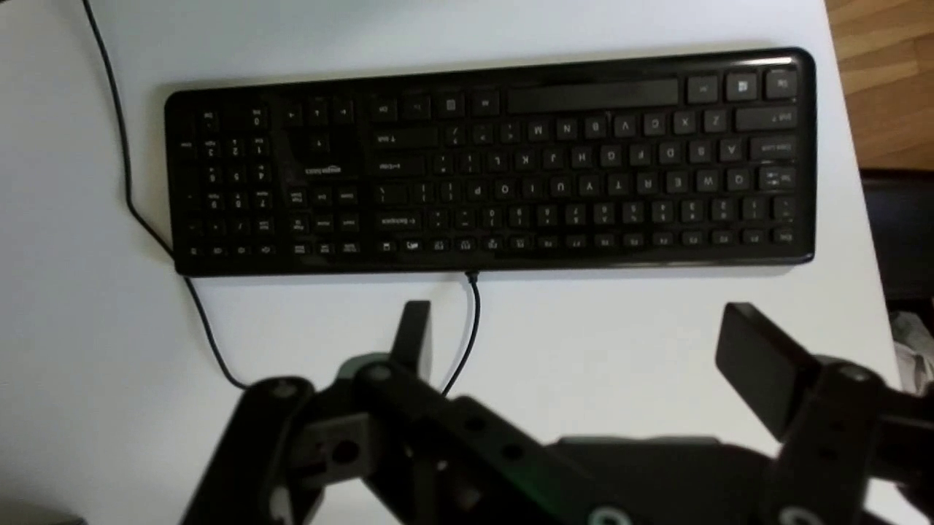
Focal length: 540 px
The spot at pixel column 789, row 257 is 17 millimetres above the table.
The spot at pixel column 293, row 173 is 15 millimetres above the table.
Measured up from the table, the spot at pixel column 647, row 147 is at 16 millimetres.
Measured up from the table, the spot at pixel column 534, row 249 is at 17 millimetres.
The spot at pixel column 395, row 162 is 17 millimetres above the table.
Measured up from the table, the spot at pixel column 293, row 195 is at 18 millimetres.
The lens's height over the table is 387 millimetres.
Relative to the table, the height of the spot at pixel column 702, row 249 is 16 millimetres.
